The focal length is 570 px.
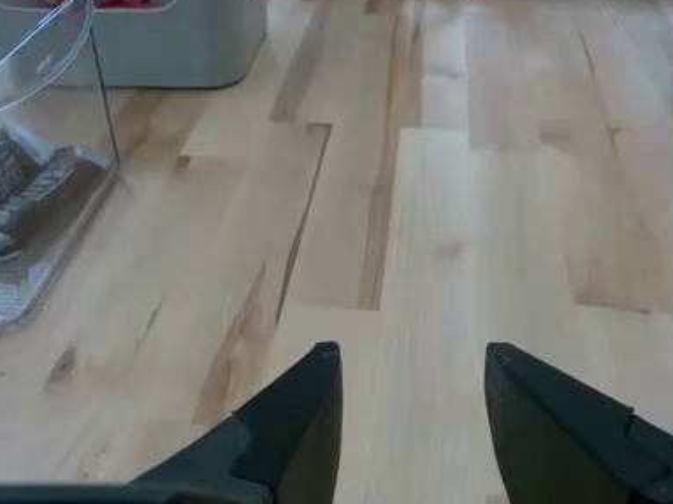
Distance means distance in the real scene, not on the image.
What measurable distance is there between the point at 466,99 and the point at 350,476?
0.908 ft

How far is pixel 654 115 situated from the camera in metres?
0.365

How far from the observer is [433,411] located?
215mm

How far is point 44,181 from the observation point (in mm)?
312

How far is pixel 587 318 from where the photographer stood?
24.4 centimetres

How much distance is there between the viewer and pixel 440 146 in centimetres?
34.5

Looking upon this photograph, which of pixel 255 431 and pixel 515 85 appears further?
pixel 515 85

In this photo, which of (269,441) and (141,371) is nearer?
(269,441)

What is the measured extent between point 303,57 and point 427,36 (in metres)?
0.106

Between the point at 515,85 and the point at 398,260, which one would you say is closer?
the point at 398,260

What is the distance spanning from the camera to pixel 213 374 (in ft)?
0.760

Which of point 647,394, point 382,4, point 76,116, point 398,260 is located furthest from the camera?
point 382,4

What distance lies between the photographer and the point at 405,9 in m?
0.504

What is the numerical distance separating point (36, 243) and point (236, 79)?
18.5 cm

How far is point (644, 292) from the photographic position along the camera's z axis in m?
0.254

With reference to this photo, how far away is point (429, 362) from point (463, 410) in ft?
0.082

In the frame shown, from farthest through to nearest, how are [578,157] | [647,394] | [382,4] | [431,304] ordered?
[382,4]
[578,157]
[431,304]
[647,394]

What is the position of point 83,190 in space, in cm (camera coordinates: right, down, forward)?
(-13.8, -3.4, 31.8)

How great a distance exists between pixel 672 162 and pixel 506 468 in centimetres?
30.3

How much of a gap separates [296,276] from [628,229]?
0.562 feet

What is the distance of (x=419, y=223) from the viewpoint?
295 mm

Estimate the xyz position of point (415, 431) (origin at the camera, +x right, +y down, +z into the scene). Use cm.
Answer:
(2.9, 6.7, 20.9)

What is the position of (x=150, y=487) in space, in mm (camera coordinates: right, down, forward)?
(-12, 15, 36)
